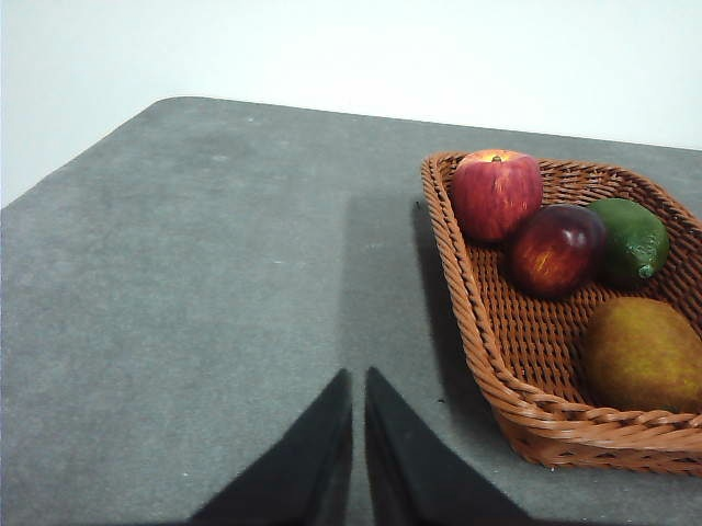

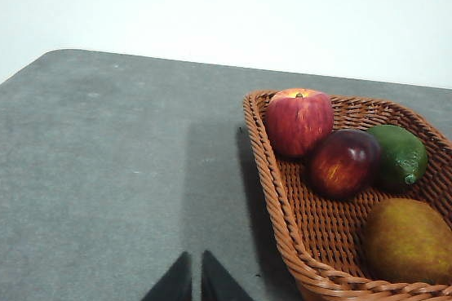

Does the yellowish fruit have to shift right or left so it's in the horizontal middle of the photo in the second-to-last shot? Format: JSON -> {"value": "left"}
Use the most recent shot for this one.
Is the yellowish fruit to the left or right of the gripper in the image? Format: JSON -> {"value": "right"}
